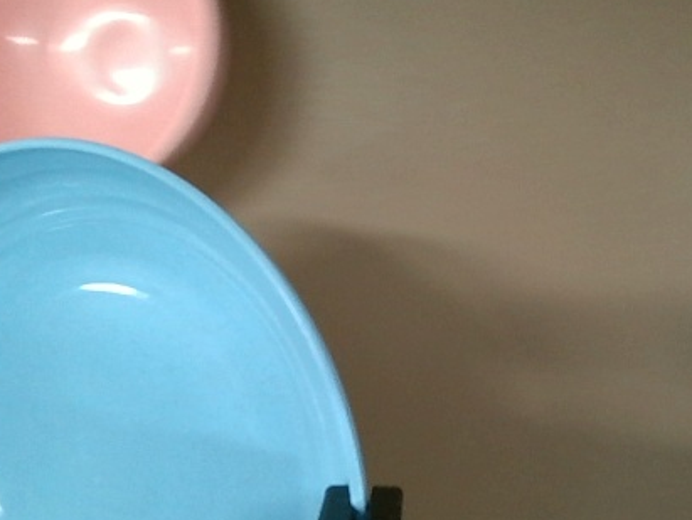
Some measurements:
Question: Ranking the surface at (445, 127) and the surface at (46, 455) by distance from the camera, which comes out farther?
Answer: surface at (445, 127)

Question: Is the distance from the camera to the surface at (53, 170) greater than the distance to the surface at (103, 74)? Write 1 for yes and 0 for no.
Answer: 0

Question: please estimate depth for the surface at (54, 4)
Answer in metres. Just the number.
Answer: 0.321

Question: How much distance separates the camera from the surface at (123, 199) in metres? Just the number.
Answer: 0.192

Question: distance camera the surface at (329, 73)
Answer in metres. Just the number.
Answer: 0.312

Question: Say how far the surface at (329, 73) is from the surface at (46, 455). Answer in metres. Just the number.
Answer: 0.199

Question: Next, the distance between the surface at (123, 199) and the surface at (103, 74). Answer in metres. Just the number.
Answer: 0.157

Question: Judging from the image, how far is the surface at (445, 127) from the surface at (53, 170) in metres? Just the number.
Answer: 0.173

